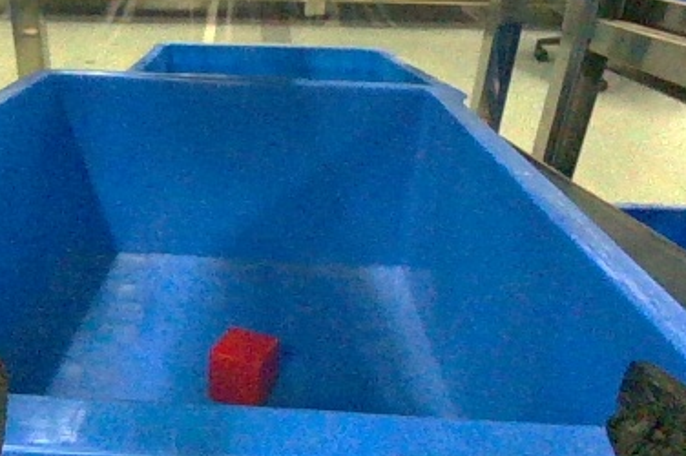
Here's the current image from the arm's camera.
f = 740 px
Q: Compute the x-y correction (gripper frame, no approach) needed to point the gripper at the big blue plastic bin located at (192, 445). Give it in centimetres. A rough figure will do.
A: Left by 2cm, down by 7cm.
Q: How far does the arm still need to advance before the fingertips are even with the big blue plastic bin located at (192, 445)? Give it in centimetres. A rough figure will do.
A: Approximately 5cm.
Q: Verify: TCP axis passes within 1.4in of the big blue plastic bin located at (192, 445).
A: No.
